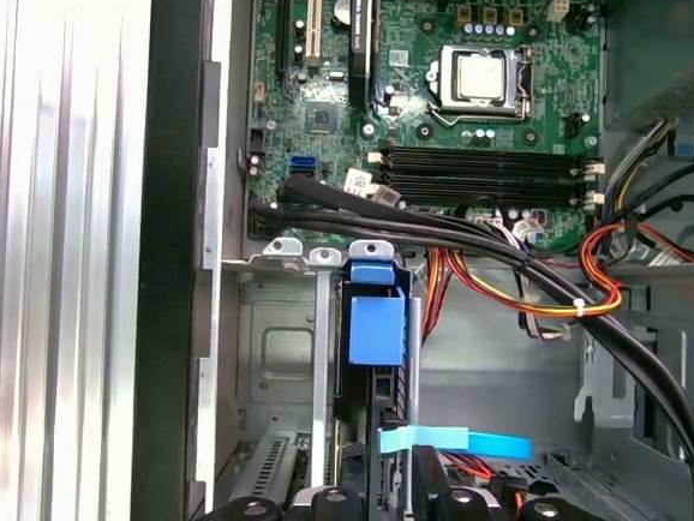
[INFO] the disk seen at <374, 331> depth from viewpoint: 18 centimeters
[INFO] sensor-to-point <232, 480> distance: 26 centimeters
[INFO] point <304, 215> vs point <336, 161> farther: Point <336, 161>
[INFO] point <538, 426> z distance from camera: 33 centimeters
